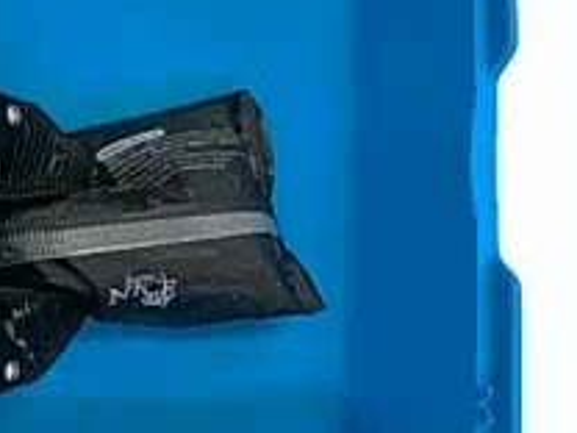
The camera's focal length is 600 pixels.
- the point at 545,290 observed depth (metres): 0.352
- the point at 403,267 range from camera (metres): 0.252
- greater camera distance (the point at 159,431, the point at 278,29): point at 278,29
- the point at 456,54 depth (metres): 0.244
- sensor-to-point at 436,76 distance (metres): 0.250
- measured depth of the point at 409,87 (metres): 0.261
